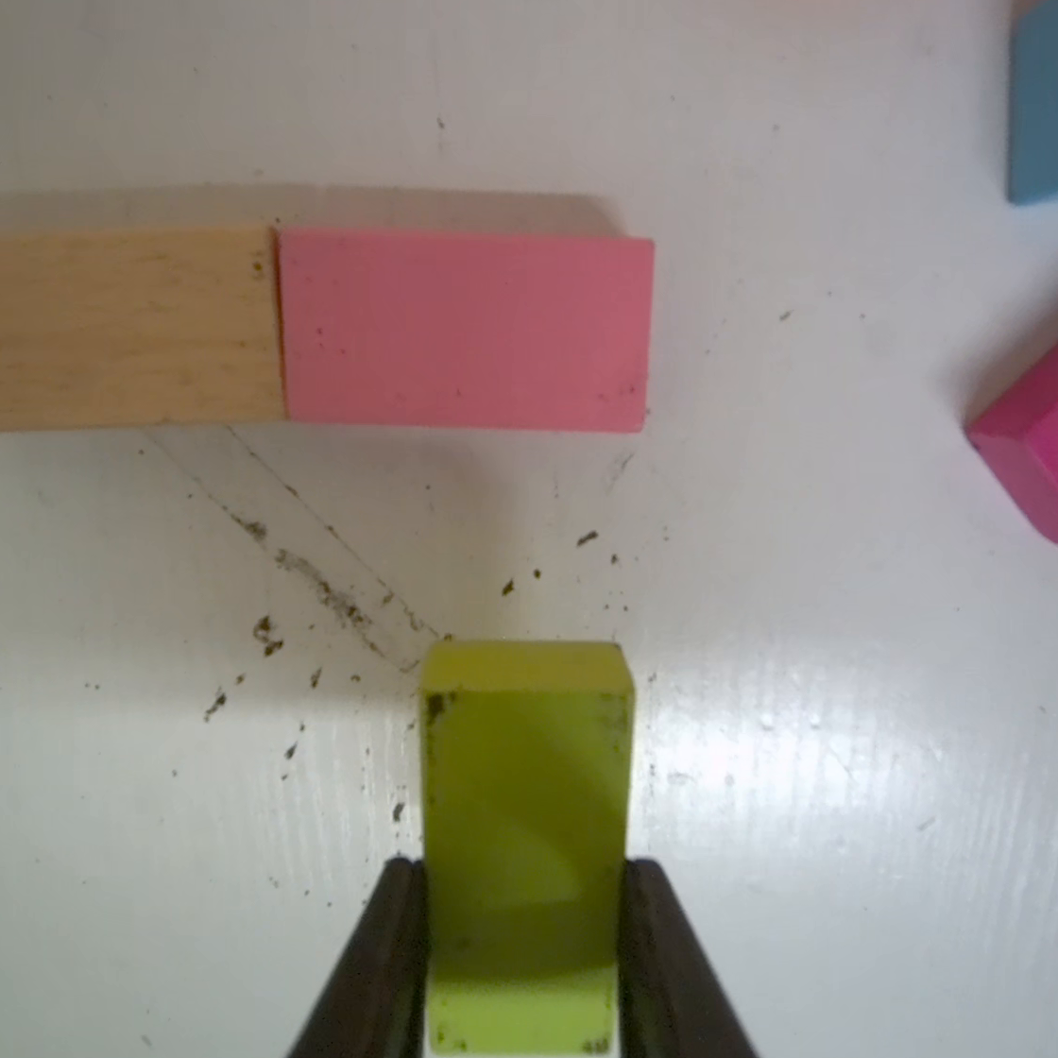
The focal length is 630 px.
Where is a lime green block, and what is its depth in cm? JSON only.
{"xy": [523, 707], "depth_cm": 8.2}
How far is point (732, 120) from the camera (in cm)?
10.8
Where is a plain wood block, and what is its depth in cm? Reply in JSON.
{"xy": [70, 329], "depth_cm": 10.2}
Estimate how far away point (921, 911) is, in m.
0.137
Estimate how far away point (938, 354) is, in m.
0.115
